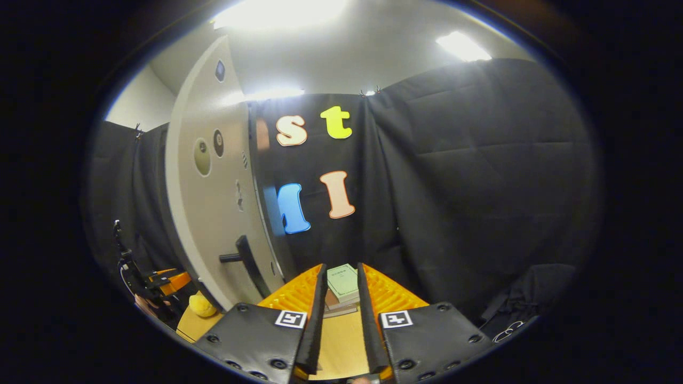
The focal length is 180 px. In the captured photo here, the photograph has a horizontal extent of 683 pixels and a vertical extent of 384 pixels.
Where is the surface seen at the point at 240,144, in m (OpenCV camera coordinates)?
(-0.214, -0.122, 0.298)

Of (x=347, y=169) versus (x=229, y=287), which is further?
(x=347, y=169)

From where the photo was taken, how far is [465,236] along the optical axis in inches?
27.52

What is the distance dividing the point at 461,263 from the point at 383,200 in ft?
2.13

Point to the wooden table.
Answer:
(342, 346)

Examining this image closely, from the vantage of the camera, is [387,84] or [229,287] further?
[387,84]

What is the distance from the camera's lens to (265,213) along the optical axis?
1.363 ft

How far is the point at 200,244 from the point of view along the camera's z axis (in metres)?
0.10

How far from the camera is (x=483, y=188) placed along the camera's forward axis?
613 mm

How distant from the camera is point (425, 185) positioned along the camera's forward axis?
86.0cm

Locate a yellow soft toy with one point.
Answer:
(201, 305)

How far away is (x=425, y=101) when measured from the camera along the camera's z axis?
2.535ft

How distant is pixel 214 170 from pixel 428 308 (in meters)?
0.24

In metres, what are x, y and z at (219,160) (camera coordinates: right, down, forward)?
(-0.161, -0.052, 0.177)

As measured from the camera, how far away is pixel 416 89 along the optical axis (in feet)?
2.61

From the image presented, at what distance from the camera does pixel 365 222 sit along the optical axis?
105.7cm

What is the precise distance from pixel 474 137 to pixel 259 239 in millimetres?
975

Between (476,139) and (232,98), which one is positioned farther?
(476,139)

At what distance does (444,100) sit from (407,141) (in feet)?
1.25
